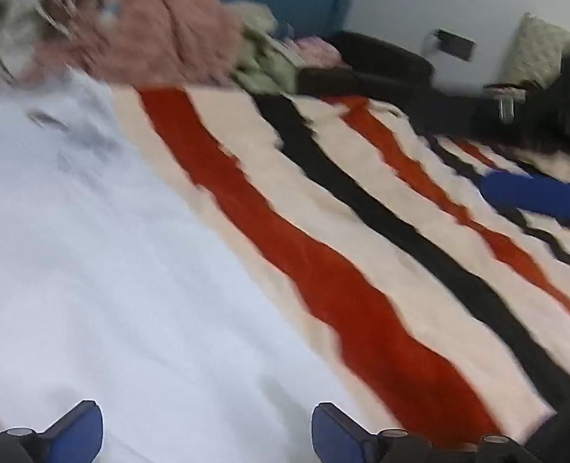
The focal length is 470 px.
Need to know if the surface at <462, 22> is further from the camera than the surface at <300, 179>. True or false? true
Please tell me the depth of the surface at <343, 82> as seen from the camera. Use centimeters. 148.7cm
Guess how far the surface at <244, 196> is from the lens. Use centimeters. 55.2cm
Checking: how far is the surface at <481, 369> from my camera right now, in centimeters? 38.0cm
